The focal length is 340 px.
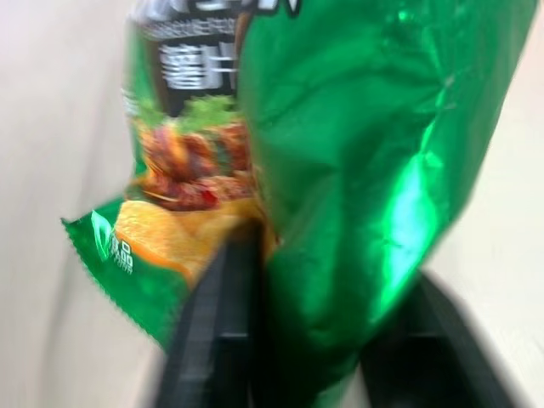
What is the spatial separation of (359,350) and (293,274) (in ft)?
0.06

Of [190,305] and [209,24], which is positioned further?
[209,24]

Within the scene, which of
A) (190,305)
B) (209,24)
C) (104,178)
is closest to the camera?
(190,305)

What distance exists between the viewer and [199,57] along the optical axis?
0.331 ft

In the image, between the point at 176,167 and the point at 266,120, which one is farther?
the point at 176,167

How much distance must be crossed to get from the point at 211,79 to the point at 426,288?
3.21 inches

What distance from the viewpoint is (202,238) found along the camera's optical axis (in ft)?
0.34

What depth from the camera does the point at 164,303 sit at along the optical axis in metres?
0.10

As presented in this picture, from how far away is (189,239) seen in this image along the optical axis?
0.340 ft

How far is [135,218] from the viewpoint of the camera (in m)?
0.11

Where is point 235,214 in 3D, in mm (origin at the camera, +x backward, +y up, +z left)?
(-104, -3, 10)

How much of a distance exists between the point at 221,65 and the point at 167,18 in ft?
0.07

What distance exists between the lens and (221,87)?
10.2cm

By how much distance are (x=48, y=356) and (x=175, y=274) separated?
0.184ft

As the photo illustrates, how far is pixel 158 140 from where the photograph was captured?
110 millimetres

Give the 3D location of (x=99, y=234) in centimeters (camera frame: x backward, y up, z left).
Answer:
(-11.5, -1.0, 5.8)

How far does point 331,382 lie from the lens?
62 mm
